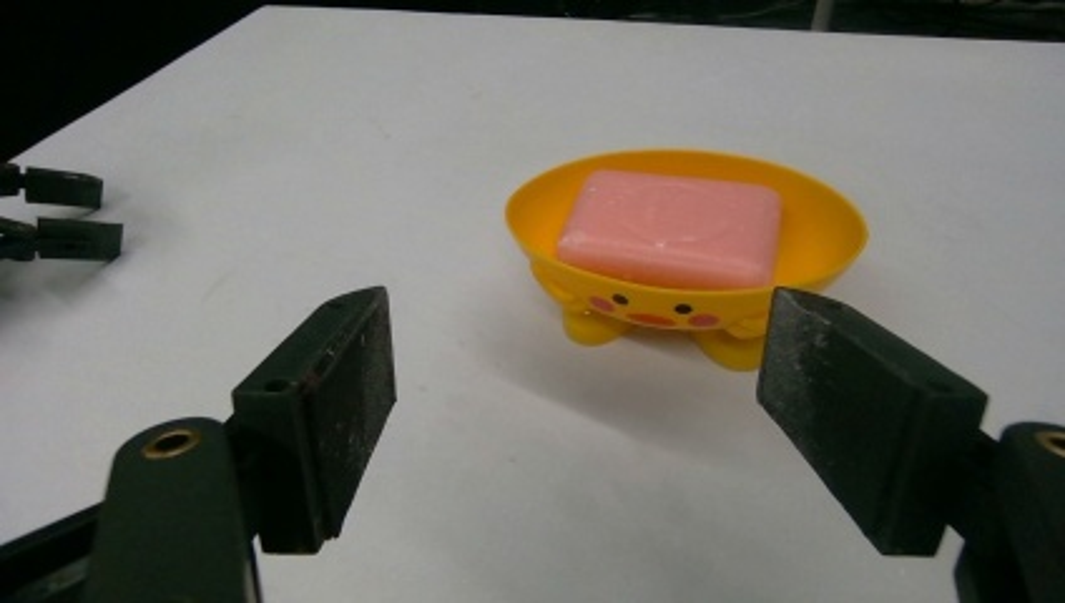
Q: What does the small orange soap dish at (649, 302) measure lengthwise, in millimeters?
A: ~116 millimeters
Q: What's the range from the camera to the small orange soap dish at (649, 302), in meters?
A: ~0.182 meters
